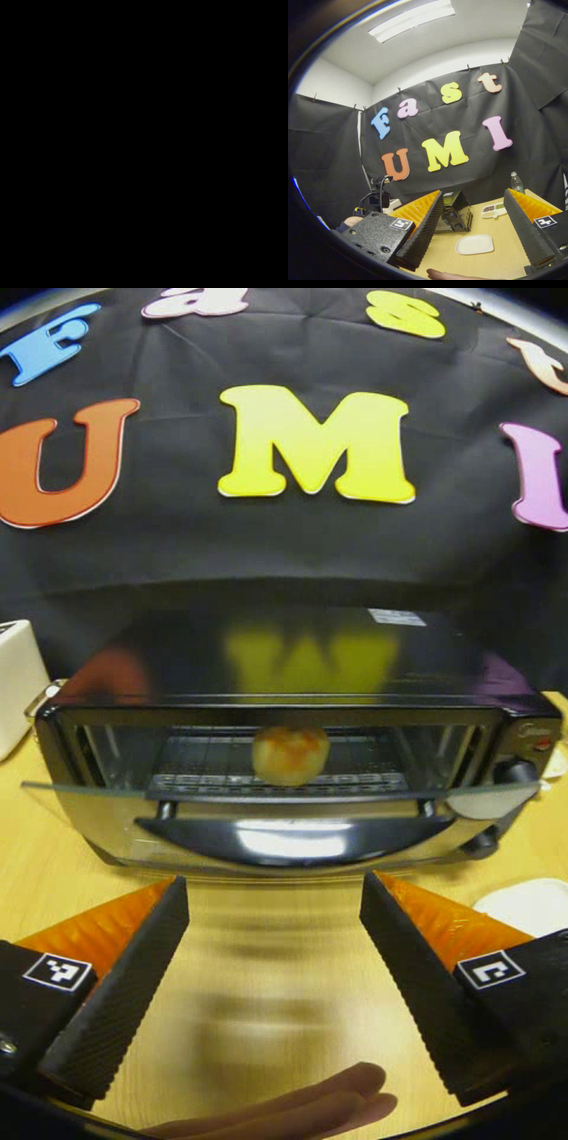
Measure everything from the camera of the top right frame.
Checking: how far is the small divided tray seen at (494, 210) from my camera right now in centimetres?
Answer:
50.3 cm
What depth would a depth sensor at the camera report for the bottle seen at (516, 182) in centimetres?
Answer:
47.6 cm
How far into the scene is the spot at (406, 181), counting from the camera in centimetres?
Answer:
111.0 cm
Estimate depth: the oven seen at (454, 213). Give it in centimetres.
Answer:
42.3 cm
Report the depth value at the spot at (397, 121). Give it in centimetres.
Answer:
131.2 cm
